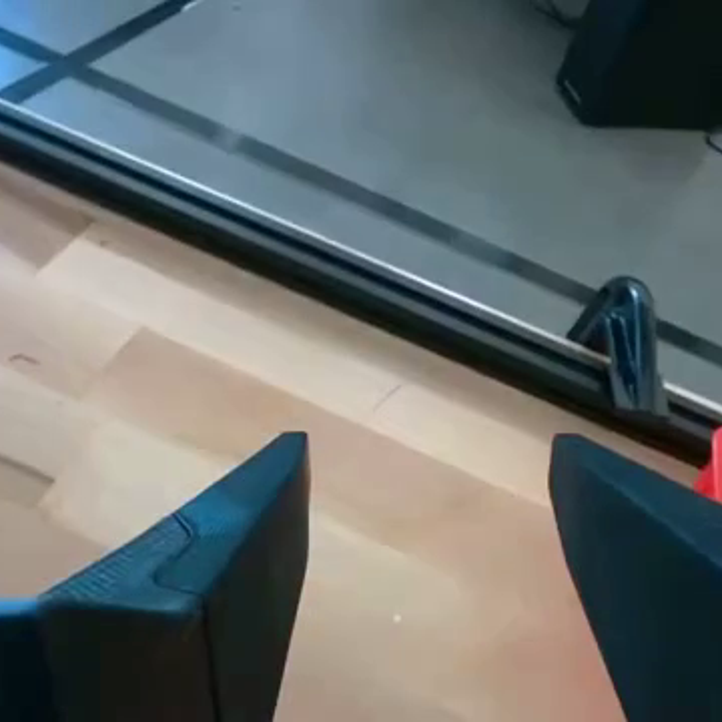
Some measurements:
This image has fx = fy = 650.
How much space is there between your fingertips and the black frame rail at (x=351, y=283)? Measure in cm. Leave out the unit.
20.3

